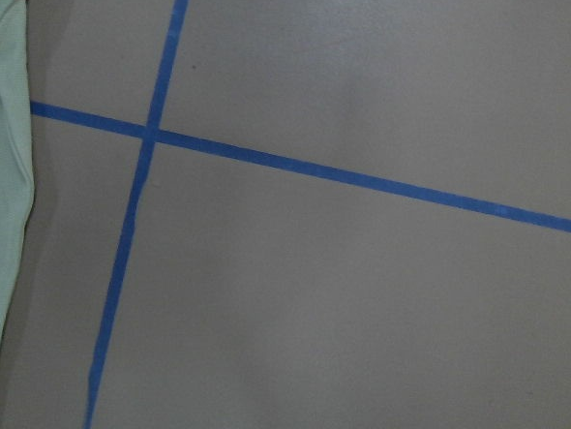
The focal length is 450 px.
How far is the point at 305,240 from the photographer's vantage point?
0.353 meters

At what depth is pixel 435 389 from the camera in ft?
1.190

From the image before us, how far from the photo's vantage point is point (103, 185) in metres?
0.341

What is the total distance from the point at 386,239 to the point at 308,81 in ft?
0.455

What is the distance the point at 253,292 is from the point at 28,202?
7.20 inches

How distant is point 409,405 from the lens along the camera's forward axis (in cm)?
36.2

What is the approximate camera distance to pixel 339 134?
35.2 cm

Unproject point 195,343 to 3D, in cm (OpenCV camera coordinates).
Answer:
(-7.1, 10.1, 34.9)

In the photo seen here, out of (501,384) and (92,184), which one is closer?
(92,184)

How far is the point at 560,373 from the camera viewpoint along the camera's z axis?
0.369m

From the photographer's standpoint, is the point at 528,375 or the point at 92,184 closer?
the point at 92,184

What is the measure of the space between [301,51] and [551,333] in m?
0.303

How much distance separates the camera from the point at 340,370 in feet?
1.172

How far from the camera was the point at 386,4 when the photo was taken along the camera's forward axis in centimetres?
35.1

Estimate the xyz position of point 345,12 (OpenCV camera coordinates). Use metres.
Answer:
(0.047, -0.158, 0.349)

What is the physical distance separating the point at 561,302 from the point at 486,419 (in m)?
0.113

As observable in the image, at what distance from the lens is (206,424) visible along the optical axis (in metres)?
0.352

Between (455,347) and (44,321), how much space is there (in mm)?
324

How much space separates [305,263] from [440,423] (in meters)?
0.170

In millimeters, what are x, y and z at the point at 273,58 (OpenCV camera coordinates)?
(-9, -121, 346)
